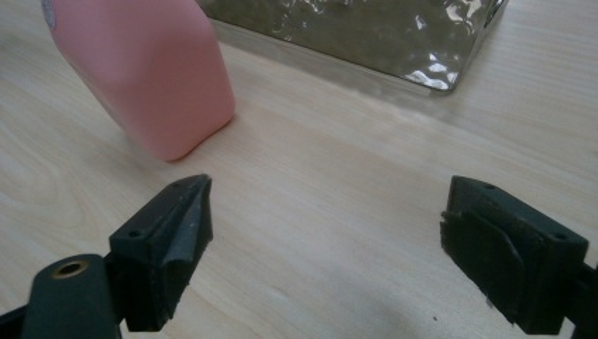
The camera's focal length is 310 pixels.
Along the camera's viewing axis, the point at [349, 226] is sixteen centimetres out.
Between the point at [299, 170] and the point at [274, 55], the one that lies farther from the camera is the point at [274, 55].
Ranking the point at [26, 23] and the point at [289, 240] by depth, the farther comes out as the point at [26, 23].
